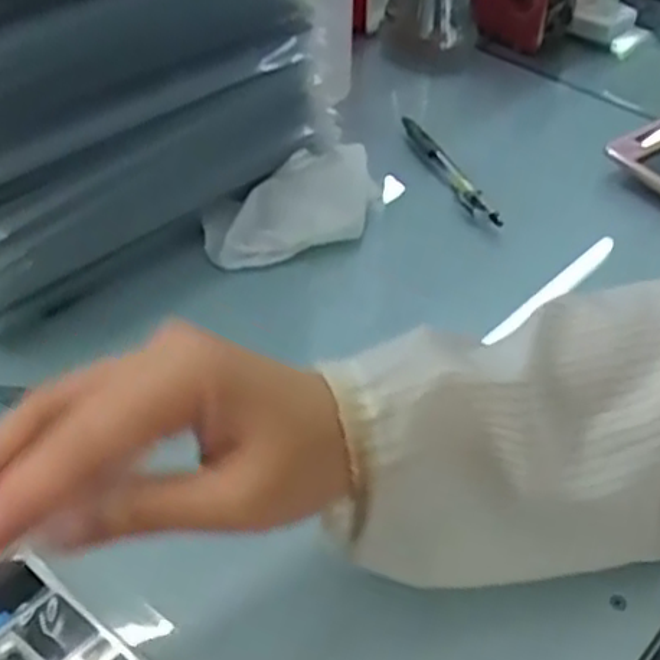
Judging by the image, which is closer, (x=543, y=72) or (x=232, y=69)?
(x=232, y=69)

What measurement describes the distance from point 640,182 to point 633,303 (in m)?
0.287

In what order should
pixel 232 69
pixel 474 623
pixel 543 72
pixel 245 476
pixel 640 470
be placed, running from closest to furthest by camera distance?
pixel 245 476, pixel 640 470, pixel 474 623, pixel 232 69, pixel 543 72

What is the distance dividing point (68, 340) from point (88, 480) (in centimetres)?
25.4

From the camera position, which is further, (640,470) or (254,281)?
(254,281)

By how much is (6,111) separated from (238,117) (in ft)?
0.490

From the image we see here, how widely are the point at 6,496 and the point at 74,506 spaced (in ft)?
0.062

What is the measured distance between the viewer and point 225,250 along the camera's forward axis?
53.5 cm

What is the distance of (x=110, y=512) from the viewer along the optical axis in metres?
0.260

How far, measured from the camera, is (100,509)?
0.259 meters

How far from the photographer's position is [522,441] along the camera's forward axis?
11.74 inches

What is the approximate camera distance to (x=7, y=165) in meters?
0.452

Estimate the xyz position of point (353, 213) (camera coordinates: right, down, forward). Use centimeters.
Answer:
(1.7, -7.3, 56.0)

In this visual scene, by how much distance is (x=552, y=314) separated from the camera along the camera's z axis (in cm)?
33.4

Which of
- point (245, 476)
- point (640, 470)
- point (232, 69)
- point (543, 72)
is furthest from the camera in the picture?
point (543, 72)

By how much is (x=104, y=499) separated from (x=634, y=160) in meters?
0.481

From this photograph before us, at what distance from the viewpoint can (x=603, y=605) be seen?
36.6cm

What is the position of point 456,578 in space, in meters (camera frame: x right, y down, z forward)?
(0.050, 0.098, 0.324)

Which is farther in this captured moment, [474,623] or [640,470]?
[474,623]

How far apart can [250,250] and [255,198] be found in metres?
0.037

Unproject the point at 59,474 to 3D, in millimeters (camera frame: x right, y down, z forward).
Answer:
(-78, 43, 254)

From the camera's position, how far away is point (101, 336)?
50.7 centimetres

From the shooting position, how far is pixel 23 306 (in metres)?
0.488
